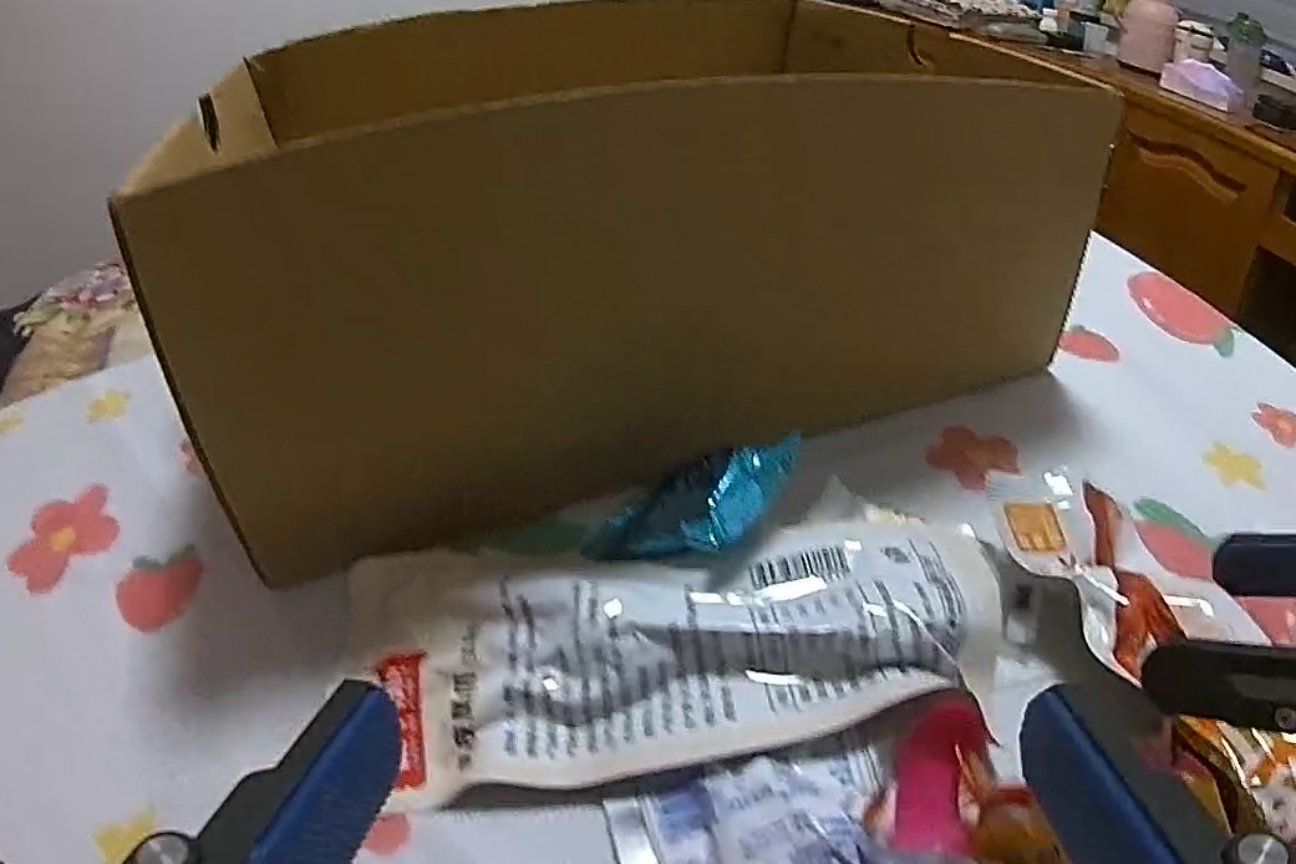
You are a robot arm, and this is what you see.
The small teal wrapper length? A rough figure will do.
Answer:
0.06m end to end.
